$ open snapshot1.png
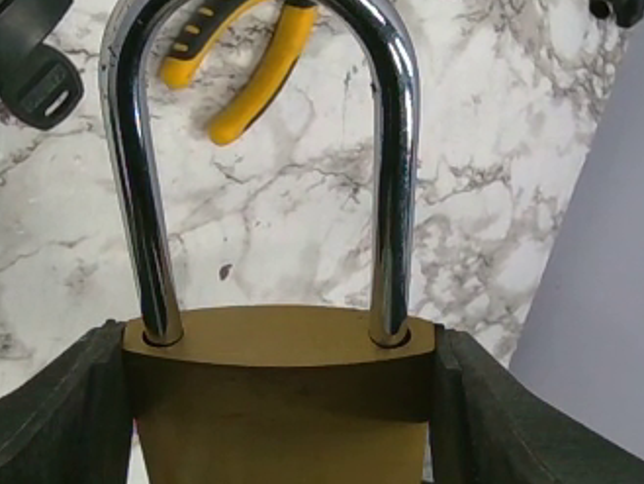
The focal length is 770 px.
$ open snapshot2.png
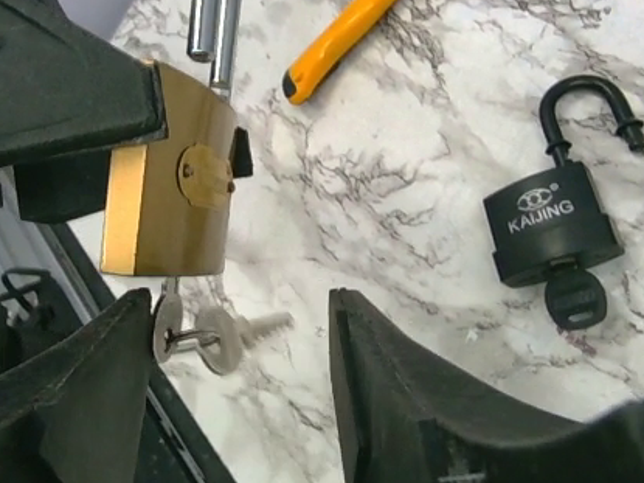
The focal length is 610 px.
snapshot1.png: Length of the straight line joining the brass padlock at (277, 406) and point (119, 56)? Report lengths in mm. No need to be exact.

The distance from the brass padlock at (277, 406) to point (119, 56) is 61 mm.

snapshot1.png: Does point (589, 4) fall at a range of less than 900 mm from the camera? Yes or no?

Yes.

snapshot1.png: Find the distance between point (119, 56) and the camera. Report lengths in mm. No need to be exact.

Point (119, 56) is at a depth of 107 mm.

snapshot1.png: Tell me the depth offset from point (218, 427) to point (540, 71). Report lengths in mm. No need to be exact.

Taking point (218, 427) as the reference, point (540, 71) is farther away by 463 mm.

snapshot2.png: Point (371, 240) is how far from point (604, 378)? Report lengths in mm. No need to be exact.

The actual distance between point (604, 378) and point (371, 240) is close to 149 mm.

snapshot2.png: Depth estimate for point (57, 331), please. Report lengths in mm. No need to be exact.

Looking through the camera, point (57, 331) is about 520 mm away.

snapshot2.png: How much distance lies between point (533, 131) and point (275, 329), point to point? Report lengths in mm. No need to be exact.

Measured point to point, point (533, 131) and point (275, 329) are 202 mm apart.

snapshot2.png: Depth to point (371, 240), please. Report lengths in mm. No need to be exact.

Looking through the camera, point (371, 240) is about 387 mm away.

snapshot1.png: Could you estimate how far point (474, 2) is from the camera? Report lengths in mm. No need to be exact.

Point (474, 2) is at a depth of 482 mm.

